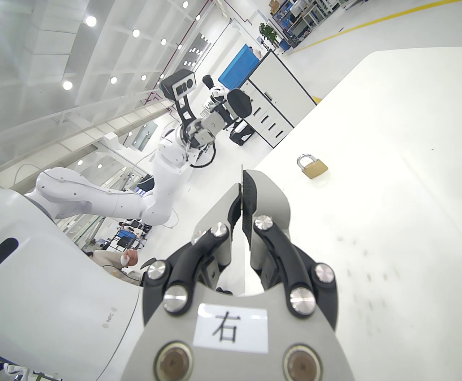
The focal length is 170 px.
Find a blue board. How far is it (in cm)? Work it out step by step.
Pixel: (244, 62)
Opposite edges: (225, 86), (252, 52)
Span in pixels = √((252 − 225)² + (86 − 52)²) = 43 px
Physical span ≈ 43.3 cm
Depth = focal length × physical span ÷ span in pixels = 170 × 43.3 ÷ 43 = 171.2 cm
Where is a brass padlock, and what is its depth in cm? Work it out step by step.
Pixel: (315, 168)
Opposite edges: (303, 173), (317, 159)
Span in pixels = √((317 − 303)² + (173 − 159)²) = 20 px
Physical span ≈ 4.1 cm
Depth = focal length × physical span ÷ span in pixels = 170 × 4.1 ÷ 20 = 34.8 cm
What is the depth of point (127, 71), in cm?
421.2
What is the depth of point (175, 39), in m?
5.002
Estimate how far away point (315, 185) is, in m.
0.368
